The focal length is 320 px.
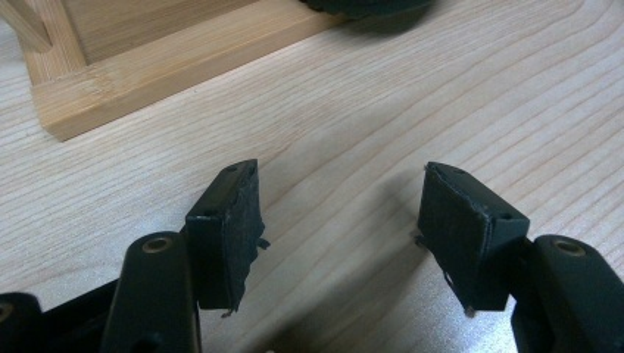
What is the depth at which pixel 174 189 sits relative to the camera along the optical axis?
113 millimetres

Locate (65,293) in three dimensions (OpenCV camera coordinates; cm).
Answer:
(-7.6, 3.6, 9.8)

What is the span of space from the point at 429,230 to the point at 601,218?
0.231ft

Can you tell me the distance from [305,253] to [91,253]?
0.070 metres

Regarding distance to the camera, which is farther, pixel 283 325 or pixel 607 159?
pixel 607 159

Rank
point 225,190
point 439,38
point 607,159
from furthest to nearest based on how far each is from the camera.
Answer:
point 439,38 → point 607,159 → point 225,190

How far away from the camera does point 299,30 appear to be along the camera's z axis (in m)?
0.136

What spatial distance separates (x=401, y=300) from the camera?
9.8 centimetres

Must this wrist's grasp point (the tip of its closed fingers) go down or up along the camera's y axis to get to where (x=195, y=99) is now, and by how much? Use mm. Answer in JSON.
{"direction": "up", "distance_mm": 39}

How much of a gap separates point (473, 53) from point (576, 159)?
0.195 ft

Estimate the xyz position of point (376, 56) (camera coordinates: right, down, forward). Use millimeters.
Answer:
(28, -52, 139)

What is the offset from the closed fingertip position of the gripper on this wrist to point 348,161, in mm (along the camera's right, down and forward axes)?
(4, -13, 5)

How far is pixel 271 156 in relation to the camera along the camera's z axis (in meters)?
0.119

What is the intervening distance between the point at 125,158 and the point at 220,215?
2.92 inches

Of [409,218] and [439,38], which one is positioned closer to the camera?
[409,218]

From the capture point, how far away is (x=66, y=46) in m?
0.126

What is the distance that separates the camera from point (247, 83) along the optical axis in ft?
0.434

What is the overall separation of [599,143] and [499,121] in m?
0.038

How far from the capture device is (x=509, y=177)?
11.6 cm

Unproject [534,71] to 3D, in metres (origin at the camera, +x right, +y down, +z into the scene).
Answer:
(0.096, -0.046, 0.137)

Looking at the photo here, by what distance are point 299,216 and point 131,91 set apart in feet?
0.256

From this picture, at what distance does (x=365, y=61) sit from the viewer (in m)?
0.138

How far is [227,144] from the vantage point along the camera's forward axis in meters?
0.120

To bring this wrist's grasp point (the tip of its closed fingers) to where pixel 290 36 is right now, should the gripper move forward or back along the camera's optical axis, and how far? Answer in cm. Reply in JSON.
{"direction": "forward", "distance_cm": 2.3}

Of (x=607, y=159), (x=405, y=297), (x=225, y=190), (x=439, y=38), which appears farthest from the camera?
(x=439, y=38)

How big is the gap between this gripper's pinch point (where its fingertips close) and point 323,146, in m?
0.021

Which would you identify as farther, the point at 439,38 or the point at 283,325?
the point at 439,38
